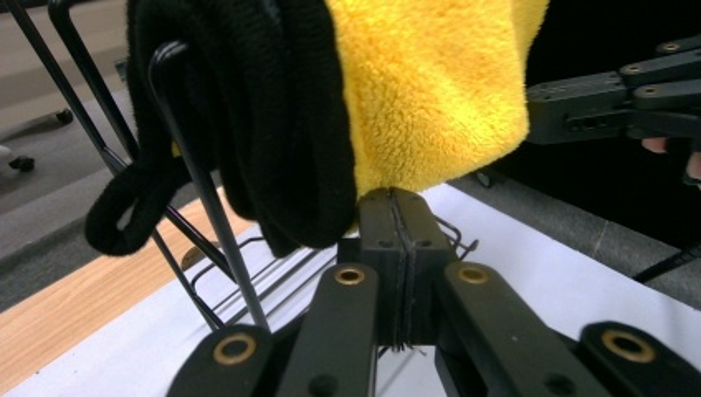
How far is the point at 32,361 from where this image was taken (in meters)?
0.297

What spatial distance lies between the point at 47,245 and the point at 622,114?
1449mm

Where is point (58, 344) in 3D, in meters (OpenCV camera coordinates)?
(-0.252, 0.126, 0.306)

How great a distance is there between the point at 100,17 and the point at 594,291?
4.437ft

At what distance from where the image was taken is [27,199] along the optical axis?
1249 millimetres

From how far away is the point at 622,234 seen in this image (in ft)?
4.105

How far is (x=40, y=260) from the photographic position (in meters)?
1.074

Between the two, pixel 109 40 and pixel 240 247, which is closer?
pixel 240 247

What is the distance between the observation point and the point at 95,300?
0.337 m

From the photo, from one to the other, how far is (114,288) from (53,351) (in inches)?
2.57

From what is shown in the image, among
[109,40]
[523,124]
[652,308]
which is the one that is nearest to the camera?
[523,124]

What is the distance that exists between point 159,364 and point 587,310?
0.365m

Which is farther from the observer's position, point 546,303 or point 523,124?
point 546,303

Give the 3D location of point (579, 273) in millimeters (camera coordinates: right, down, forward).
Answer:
(223, 73, 348)

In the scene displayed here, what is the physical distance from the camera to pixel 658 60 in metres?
0.160

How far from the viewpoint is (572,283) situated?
339 mm

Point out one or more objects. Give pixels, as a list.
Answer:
- black looped knit fabric [248,123]

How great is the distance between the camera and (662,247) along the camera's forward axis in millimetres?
1207
